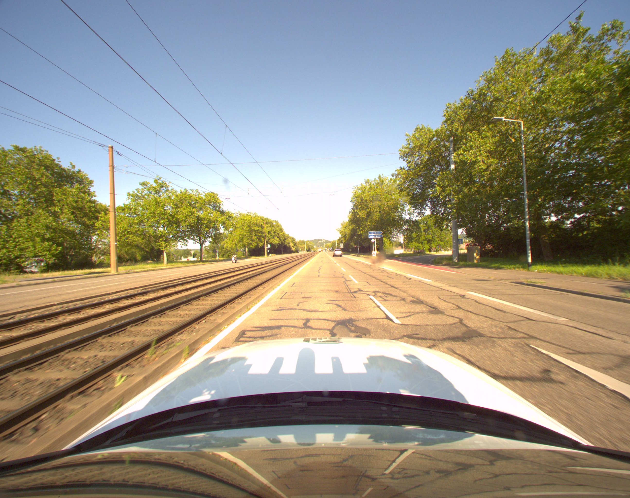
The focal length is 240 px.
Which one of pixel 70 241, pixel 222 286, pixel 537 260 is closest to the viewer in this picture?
pixel 222 286

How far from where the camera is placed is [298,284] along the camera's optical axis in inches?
420

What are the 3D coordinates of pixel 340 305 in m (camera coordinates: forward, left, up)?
(6.58, -0.58, -1.58)

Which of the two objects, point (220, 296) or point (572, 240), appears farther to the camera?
point (572, 240)

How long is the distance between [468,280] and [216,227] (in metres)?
39.7

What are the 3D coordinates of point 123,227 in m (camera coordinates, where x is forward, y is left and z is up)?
(30.59, 25.46, 2.62)

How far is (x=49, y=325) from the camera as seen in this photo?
5993 millimetres

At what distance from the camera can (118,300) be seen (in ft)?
28.6

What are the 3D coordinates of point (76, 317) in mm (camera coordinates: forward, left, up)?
(6710, 6923, -1955)

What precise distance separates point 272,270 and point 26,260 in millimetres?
30493

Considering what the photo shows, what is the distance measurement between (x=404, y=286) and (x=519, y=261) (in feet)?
50.1

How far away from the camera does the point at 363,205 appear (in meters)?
47.4

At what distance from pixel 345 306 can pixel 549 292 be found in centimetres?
712

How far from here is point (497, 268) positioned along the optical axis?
49.9 feet

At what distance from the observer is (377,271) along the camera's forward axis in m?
16.3

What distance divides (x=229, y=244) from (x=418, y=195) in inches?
2304

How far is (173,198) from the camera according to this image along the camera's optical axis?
113 feet

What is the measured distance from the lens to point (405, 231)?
52569 mm

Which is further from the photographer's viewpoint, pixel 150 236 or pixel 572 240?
pixel 150 236

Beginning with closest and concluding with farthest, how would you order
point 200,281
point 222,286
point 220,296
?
point 220,296, point 222,286, point 200,281

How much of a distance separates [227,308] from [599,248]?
2331 cm

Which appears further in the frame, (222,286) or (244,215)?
(244,215)

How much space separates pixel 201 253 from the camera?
45.3 meters
